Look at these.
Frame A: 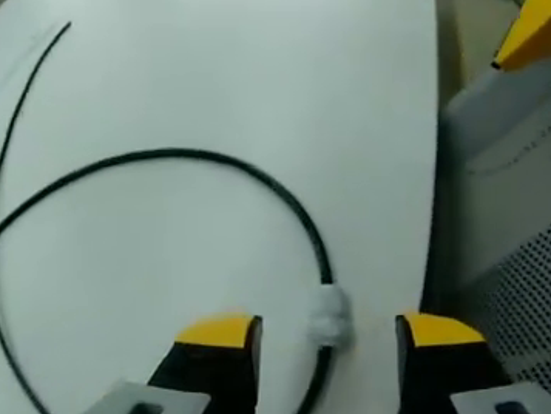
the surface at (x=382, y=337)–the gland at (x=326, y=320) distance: 0.032 m
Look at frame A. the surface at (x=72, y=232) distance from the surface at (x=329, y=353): 0.193 m
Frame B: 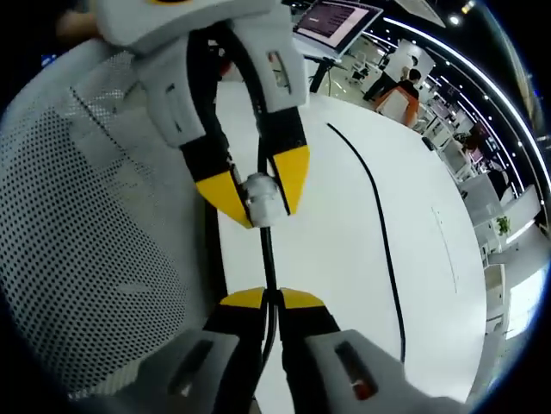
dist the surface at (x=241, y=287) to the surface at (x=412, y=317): 0.306 m
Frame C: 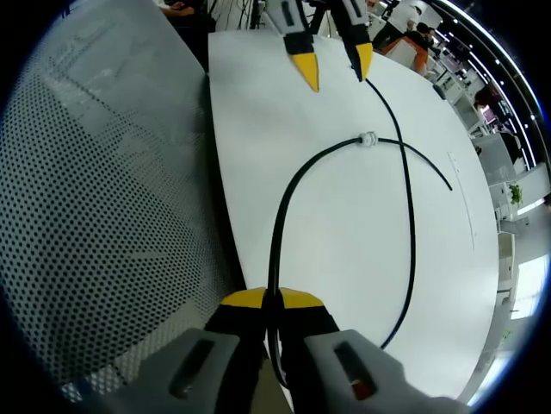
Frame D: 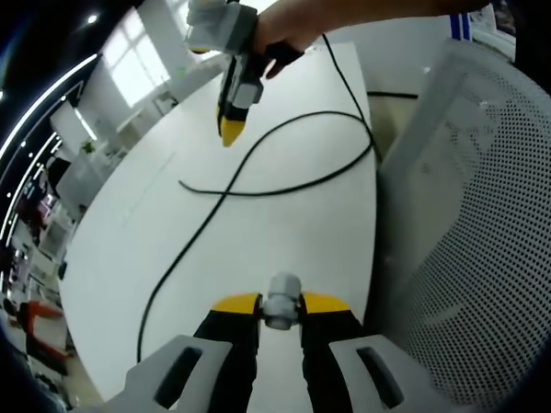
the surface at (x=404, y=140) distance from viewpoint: 0.213 m
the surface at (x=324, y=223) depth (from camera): 0.253 m
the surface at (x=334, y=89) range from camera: 0.513 m
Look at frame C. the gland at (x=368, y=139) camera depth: 0.231 m
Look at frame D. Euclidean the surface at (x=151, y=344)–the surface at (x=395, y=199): 0.434 m
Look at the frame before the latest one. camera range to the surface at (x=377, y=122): 0.260 m
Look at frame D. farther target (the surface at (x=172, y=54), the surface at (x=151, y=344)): The surface at (x=172, y=54)
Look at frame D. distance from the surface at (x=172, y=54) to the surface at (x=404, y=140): 3.401 m
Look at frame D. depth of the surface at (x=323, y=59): 0.837 m
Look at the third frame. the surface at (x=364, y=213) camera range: 0.205 m
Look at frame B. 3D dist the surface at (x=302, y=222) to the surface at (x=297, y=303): 0.166 m
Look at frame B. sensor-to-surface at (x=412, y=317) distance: 0.214 m
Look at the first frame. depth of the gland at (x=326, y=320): 0.159 m
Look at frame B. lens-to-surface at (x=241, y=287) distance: 0.186 m
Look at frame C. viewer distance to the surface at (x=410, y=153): 0.261 m
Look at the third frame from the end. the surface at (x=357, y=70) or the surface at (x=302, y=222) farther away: The surface at (x=357, y=70)
